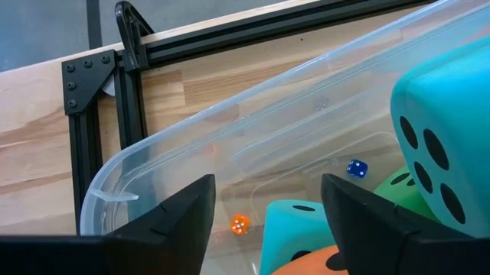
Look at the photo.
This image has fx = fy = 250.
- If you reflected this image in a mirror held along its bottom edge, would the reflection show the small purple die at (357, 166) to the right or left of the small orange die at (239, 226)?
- Right
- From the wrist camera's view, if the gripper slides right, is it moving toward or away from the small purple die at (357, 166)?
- Toward
